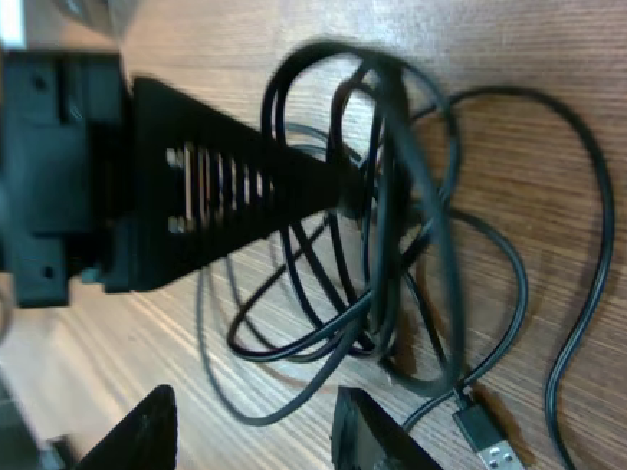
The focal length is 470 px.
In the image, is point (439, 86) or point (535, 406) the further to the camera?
point (439, 86)

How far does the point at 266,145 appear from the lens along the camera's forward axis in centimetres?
16.1

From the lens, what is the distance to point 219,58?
12.06 inches

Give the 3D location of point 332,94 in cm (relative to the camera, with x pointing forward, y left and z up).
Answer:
(24.5, -0.9, 7.3)

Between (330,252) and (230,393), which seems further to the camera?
(230,393)

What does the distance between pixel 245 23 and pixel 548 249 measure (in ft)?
0.71

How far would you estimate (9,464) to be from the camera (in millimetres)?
2137

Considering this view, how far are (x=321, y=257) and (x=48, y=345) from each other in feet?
1.43

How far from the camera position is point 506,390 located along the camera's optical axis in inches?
7.44

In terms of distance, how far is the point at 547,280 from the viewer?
180mm

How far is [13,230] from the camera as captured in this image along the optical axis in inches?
4.06

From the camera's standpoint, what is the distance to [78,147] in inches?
4.25

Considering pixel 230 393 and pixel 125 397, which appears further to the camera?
pixel 125 397

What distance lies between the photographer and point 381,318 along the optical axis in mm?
205

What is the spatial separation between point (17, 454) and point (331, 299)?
2663 millimetres

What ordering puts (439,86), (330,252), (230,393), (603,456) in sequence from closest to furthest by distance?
(603,456)
(439,86)
(330,252)
(230,393)

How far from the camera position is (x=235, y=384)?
0.29 meters

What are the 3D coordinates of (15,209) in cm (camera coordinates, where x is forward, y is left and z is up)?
(10.3, 7.0, 0.6)

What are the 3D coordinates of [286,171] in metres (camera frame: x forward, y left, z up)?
(0.166, 0.010, 0.022)

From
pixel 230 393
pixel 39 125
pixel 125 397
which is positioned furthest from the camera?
pixel 125 397

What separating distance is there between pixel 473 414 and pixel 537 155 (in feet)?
0.34

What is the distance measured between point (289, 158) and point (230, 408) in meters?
0.20

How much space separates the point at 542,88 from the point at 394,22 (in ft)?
0.25
